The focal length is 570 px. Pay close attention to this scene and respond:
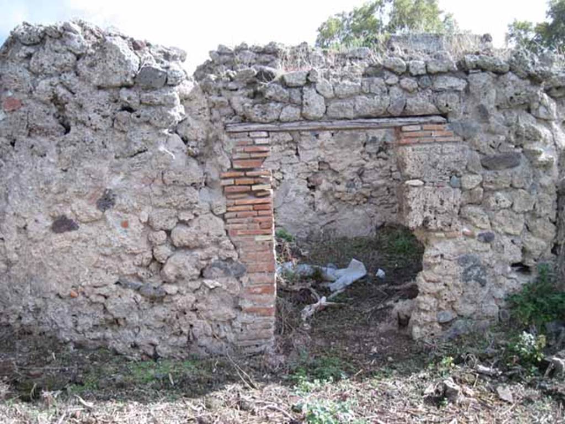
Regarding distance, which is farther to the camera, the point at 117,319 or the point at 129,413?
the point at 117,319

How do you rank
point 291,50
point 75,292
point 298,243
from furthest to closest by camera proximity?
point 298,243, point 291,50, point 75,292

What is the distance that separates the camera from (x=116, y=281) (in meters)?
4.77

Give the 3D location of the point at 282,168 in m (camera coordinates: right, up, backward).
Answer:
(0.00, 0.71, -9.27)

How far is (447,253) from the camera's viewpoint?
5.11 m

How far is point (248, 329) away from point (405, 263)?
10.5ft

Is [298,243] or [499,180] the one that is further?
[298,243]

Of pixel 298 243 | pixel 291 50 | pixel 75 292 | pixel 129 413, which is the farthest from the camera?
pixel 298 243

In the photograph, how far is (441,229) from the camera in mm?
5086

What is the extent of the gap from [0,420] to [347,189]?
664 centimetres

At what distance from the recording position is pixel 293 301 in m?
6.34

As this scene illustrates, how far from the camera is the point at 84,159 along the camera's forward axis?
4668 millimetres

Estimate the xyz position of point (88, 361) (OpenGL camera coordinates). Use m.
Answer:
(-1.56, -1.20, -4.55)

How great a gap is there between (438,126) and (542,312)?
189 cm

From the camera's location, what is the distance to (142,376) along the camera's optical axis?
4418 mm

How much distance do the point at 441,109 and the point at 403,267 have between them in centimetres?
282

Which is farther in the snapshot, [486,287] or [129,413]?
[486,287]

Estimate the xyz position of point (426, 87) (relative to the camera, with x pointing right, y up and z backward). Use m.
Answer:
(1.27, 1.10, -5.01)

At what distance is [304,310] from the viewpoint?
5.92 meters

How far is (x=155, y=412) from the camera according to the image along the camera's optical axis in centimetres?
398

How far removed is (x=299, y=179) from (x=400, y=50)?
431 centimetres

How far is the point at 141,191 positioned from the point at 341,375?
2242mm

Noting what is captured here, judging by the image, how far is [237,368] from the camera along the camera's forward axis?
4.64m
